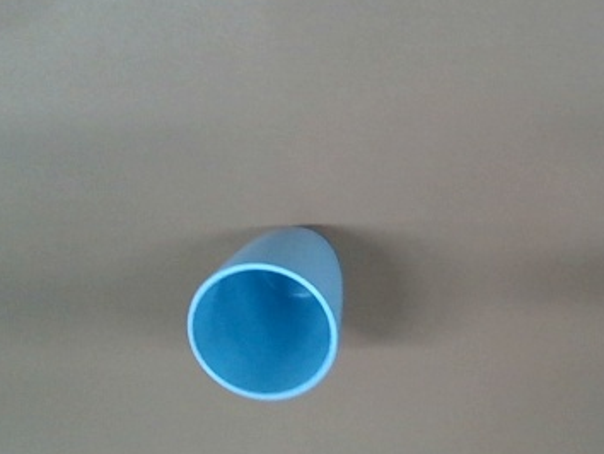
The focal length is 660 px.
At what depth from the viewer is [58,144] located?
461 mm

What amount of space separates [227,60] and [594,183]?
0.783ft

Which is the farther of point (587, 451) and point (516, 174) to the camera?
point (587, 451)

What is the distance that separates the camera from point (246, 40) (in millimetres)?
412

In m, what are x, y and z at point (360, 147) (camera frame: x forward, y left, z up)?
(0.416, -0.038, 0.050)

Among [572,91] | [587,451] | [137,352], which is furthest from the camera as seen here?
[137,352]

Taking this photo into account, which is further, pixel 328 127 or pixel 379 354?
pixel 379 354

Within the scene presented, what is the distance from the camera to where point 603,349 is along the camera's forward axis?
1.380 feet

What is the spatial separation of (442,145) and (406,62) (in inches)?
2.16

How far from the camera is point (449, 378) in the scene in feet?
1.482

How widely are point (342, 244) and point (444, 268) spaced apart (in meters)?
0.070

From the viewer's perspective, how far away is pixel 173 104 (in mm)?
435

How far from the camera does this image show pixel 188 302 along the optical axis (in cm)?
47.7

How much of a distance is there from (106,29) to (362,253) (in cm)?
21.0

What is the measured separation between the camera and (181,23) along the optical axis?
418 mm

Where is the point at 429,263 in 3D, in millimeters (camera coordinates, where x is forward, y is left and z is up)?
(430, -84, -24)

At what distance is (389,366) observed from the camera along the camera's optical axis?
45.9 cm

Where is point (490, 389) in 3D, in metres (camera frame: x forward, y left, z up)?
(0.448, -0.132, -0.115)

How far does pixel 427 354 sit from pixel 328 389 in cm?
7.8

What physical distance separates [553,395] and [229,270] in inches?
9.85

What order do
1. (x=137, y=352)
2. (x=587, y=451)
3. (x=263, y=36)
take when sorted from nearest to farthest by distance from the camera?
1. (x=263, y=36)
2. (x=587, y=451)
3. (x=137, y=352)

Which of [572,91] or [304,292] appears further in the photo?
[304,292]

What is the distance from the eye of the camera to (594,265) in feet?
1.328
